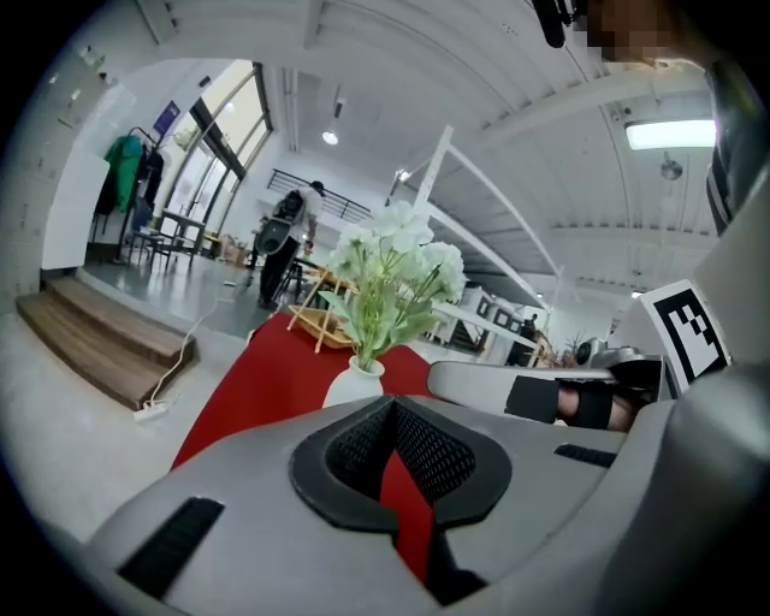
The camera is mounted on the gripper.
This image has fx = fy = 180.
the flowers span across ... 12.4cm.
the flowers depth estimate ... 16.8cm.
